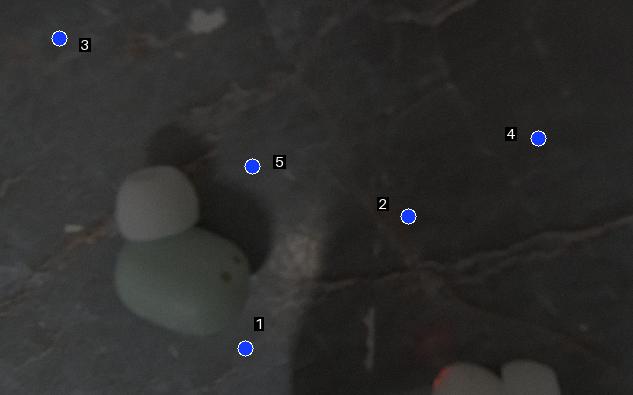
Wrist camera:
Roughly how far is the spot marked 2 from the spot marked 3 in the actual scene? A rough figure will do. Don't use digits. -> six centimetres
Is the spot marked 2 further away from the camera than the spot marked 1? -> no
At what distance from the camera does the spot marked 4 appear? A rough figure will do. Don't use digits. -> seven centimetres
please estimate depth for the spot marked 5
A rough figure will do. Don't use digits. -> eight centimetres
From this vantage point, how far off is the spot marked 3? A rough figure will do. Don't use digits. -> eight centimetres
